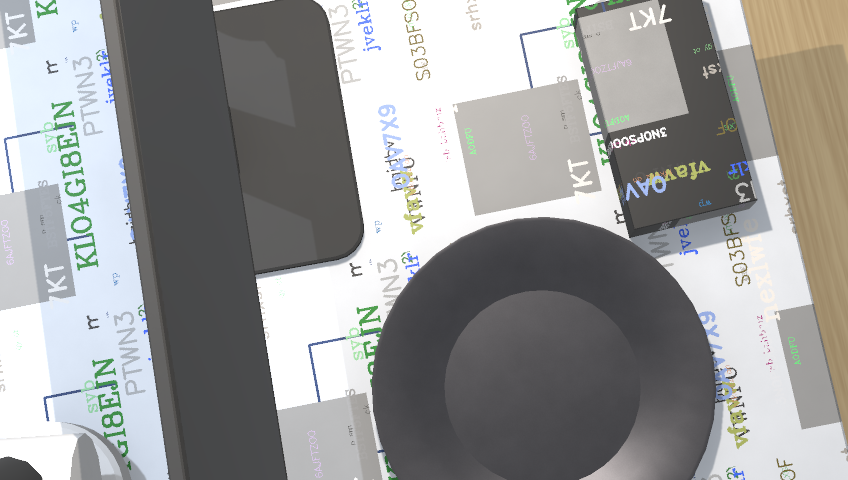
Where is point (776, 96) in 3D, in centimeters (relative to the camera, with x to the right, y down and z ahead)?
(45.7, -18.6, 195.3)

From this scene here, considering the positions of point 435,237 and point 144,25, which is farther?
point 435,237

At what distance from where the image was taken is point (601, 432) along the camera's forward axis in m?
1.170

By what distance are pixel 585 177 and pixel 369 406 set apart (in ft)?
0.822

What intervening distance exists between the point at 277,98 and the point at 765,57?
37.08 inches

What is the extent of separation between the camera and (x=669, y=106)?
1.169 metres

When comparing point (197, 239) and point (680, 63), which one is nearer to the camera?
point (197, 239)

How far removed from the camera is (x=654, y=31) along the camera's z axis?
46.41 inches

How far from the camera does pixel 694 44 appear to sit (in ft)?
3.857

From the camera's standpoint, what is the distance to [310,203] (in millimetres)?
1202

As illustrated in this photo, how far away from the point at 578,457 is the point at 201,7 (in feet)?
1.460

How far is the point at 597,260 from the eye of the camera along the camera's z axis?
3.873ft

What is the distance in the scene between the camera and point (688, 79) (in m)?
1.172

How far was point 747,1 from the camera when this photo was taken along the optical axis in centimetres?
197.4

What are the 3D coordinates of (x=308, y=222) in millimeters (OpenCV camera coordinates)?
(-92, -14, 1200)

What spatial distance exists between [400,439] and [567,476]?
132 millimetres

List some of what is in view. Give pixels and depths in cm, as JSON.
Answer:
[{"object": "monitor", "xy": [209, 208], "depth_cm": 95.5}]
